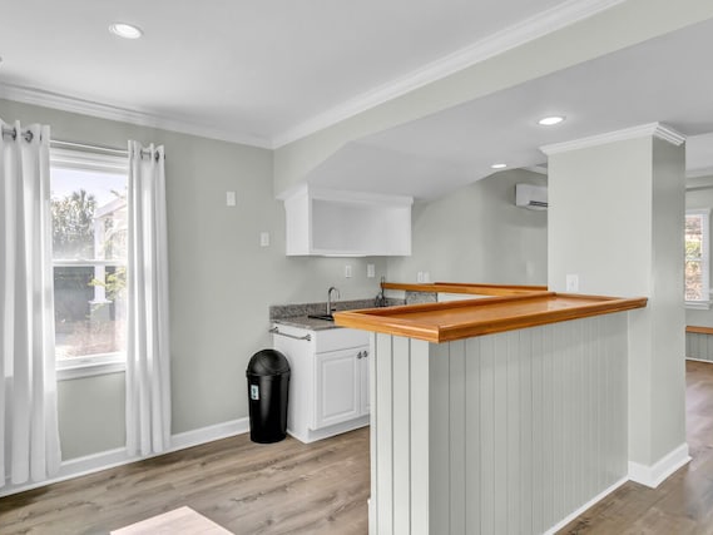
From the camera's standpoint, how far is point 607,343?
2.79m

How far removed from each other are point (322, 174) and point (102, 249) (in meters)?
1.70

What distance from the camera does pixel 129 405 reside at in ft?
10.5

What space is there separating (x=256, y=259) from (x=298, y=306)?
591mm

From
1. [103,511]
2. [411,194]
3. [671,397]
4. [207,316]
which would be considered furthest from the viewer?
[411,194]

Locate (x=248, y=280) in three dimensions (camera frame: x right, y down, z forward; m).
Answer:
(-0.90, 0.11, 3.92)

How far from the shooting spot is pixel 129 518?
2.53 meters

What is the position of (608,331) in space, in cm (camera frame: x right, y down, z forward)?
(148, 38, 280)

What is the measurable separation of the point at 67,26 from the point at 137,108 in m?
1.11

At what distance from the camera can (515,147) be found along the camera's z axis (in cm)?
333

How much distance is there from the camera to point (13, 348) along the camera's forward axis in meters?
2.73

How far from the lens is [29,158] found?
9.22 feet

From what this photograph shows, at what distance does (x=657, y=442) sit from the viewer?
296cm

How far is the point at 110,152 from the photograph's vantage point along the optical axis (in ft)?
10.6

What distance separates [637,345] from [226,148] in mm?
3264

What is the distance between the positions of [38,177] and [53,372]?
1.21 meters

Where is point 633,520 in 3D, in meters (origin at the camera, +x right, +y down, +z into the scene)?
(1.44, 1.32, 2.49)

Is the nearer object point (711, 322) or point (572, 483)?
point (572, 483)

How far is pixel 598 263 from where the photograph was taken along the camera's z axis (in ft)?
10.2

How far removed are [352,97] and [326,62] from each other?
1.79ft

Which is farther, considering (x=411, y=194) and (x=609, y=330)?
(x=411, y=194)

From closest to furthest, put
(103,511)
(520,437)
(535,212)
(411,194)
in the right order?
(520,437)
(103,511)
(411,194)
(535,212)

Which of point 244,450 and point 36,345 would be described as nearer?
point 36,345
